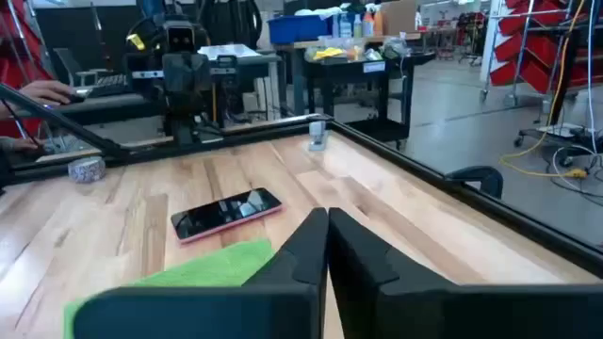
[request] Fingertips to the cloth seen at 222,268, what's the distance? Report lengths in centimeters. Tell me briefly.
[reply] I estimate 24.2 centimetres.
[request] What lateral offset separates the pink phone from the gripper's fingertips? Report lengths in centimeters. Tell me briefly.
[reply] Something like 11.9 centimetres left.
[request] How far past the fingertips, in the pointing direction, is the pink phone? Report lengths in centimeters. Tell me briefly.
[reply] Still 30.1 centimetres.
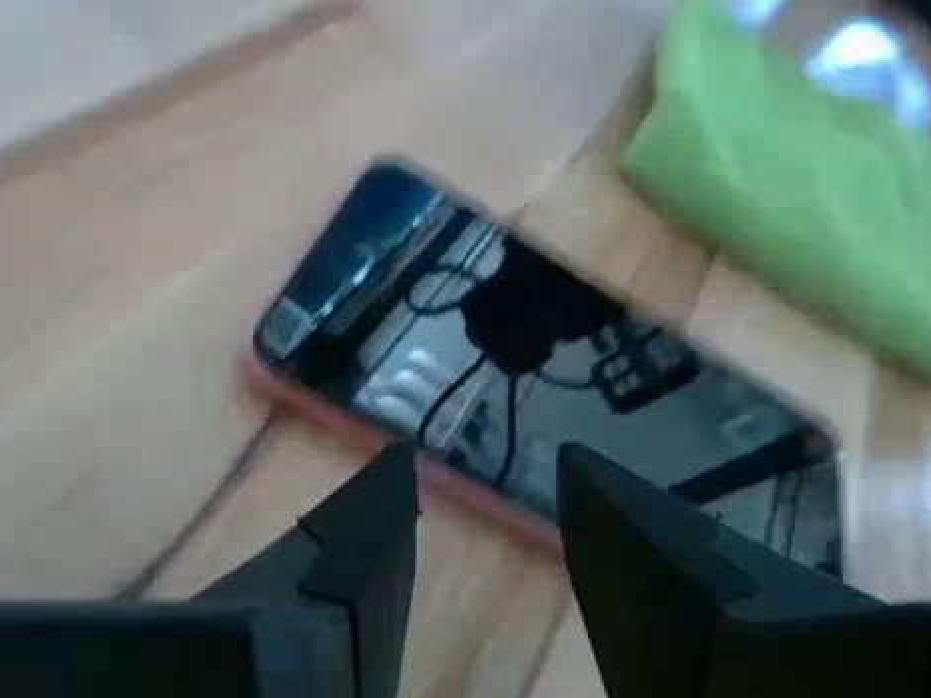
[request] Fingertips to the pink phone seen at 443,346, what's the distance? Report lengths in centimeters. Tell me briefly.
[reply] I estimate 4.5 centimetres.
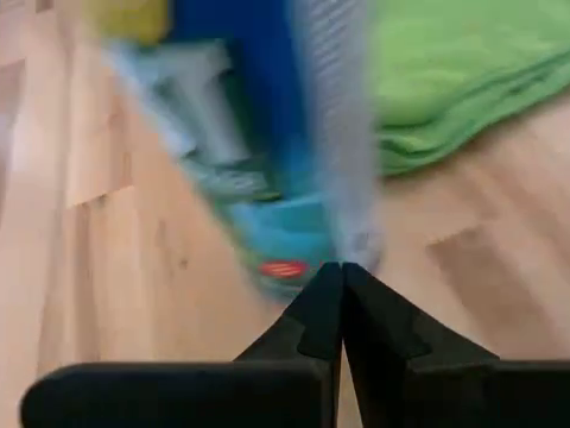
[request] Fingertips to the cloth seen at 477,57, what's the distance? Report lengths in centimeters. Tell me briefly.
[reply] I estimate 17.8 centimetres.
